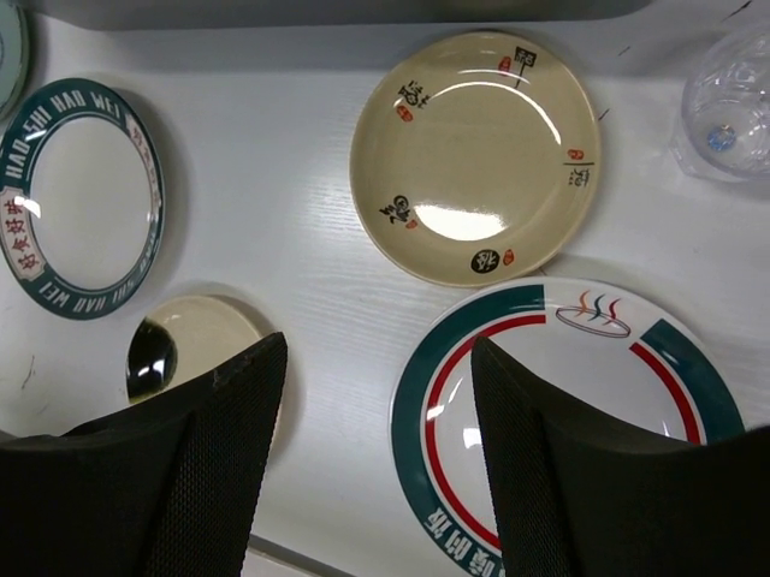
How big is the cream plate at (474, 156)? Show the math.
Actual size ≈ 15.0 cm
Edge pixels: (355, 200), (594, 120)
Size in pixels = √((594 - 355)² + (200 - 120)²) = 252 px
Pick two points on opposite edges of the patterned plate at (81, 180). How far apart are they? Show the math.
Actual size ≈ 19.9 cm
Edge pixels: (82, 79), (82, 319)
Size in pixels = 319 - 79 = 240 px
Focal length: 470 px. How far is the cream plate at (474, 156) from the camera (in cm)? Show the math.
Depth = focal length · actual size / size in pixels = 470 · 15.0 / 252 = 28.0 cm
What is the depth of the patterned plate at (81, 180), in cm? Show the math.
Depth = focal length · actual size / size in pixels = 470 · 19.9 / 240 = 39.0 cm
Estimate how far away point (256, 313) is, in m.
0.363
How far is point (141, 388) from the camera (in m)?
0.395
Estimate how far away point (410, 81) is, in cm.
29.8
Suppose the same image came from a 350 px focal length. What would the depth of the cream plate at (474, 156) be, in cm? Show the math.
Depth = focal length · actual size / size in pixels = 350 · 15.0 / 252 = 20.8 cm
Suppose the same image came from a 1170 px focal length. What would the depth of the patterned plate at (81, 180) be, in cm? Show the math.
Depth = focal length · actual size / size in pixels = 1170 · 19.9 / 240 = 97.0 cm
